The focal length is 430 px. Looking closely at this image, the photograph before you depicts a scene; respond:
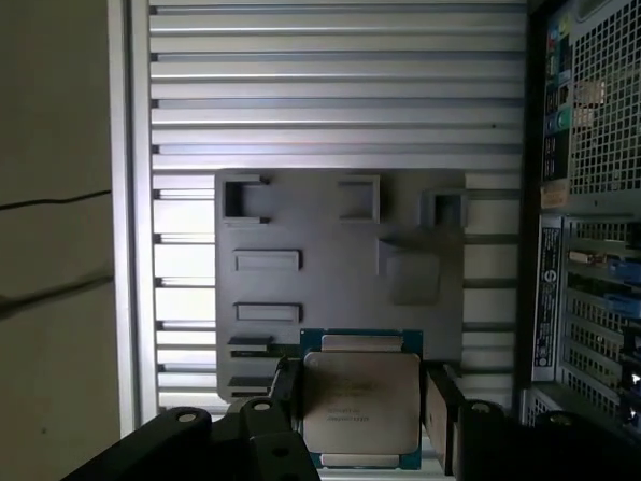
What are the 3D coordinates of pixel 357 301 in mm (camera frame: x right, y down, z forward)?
(33, 54, 373)

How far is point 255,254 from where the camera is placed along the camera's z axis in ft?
1.188

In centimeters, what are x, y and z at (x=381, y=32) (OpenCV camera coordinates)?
(5.2, -17.8, 36.5)

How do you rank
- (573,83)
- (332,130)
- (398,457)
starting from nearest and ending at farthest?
(398,457)
(573,83)
(332,130)

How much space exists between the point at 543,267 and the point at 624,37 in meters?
0.176

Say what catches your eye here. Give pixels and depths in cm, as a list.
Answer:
- computer case [601, 112]: 27.3 cm
- ribbed bench [339, 89]: 36.9 cm
- grey fixture tray [339, 268]: 37.1 cm

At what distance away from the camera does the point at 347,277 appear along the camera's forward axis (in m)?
0.371

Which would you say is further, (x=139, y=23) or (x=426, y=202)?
(x=139, y=23)

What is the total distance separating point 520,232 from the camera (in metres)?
0.362

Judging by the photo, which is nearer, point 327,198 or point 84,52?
point 327,198

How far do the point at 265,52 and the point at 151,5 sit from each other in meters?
0.108

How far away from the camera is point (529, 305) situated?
14.03 inches

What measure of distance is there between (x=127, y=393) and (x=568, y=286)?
15.60 inches

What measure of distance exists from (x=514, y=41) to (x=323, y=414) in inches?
13.90

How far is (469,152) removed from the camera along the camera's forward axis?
36.8 centimetres

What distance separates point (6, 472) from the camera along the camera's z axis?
50.83 inches

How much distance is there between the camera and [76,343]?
48.83 inches

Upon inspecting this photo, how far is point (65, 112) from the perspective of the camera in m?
1.217
